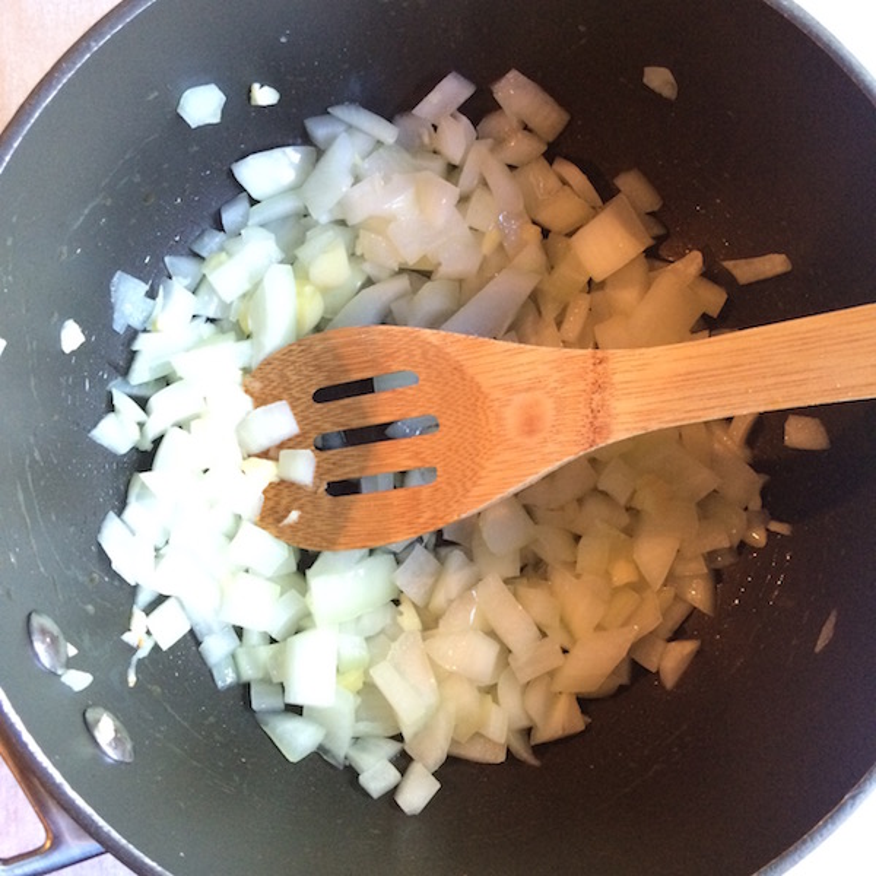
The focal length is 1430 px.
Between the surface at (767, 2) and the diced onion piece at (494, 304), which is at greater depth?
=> The diced onion piece at (494, 304)
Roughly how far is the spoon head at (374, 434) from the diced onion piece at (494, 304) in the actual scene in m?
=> 0.05 meters
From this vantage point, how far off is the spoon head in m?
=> 0.40 meters
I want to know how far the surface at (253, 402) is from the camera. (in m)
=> 0.38 meters
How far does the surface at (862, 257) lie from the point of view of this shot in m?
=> 0.34 meters
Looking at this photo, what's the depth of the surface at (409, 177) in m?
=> 0.38 meters
